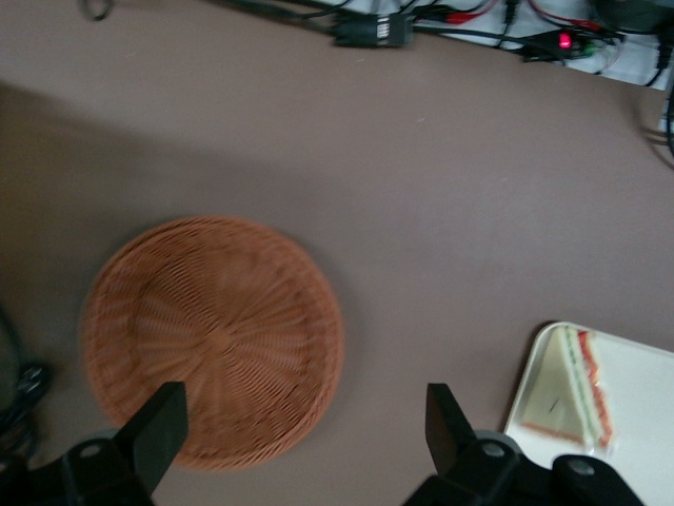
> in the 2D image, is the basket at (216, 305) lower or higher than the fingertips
higher
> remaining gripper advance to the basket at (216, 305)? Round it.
13 inches
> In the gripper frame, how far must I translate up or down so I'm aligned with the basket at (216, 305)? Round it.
down 2 inches
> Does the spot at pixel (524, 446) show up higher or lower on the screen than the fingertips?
lower
